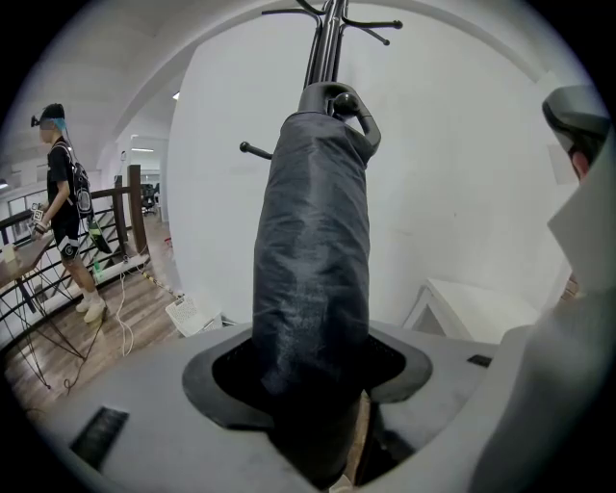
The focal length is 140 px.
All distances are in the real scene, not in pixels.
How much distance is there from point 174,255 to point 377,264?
137.9 centimetres

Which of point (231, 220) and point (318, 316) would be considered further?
point (231, 220)

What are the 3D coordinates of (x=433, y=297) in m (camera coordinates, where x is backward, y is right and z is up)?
(-0.404, 0.440, -0.178)

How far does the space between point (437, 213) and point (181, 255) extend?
149.2 cm

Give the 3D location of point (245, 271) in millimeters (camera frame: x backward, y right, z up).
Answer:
(-715, -326, -128)

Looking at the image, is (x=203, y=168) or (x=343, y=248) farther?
(x=203, y=168)

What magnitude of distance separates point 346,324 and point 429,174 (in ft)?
1.949

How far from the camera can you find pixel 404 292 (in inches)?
20.59

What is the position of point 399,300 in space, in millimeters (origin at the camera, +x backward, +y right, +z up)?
(-538, 387, -232)

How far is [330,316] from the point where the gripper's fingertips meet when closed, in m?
0.050

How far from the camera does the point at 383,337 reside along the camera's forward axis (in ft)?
0.221

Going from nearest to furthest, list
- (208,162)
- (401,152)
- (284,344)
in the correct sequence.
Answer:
(284,344) < (401,152) < (208,162)

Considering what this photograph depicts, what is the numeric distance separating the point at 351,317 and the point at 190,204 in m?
1.010

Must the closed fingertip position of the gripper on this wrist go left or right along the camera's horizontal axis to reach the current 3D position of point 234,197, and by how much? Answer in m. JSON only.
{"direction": "left", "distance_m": 0.351}

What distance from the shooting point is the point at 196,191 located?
2.187ft

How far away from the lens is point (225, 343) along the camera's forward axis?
62 mm

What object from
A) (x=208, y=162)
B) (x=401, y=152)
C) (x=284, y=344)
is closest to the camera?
(x=284, y=344)

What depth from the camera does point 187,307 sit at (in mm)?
905

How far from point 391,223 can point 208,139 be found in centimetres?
94.7

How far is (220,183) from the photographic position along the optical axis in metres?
0.611

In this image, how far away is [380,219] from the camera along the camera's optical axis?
48.4 centimetres

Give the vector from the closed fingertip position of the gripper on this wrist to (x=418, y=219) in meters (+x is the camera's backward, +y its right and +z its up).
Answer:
(-0.335, 0.384, 0.152)

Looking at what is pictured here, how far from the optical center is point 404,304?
1.757 feet

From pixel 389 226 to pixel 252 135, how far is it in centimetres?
66.3

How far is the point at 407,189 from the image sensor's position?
0.428 meters

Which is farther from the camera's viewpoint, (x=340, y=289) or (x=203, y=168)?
(x=203, y=168)

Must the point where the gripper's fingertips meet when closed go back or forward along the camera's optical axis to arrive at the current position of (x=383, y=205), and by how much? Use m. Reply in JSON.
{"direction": "forward", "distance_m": 0.358}
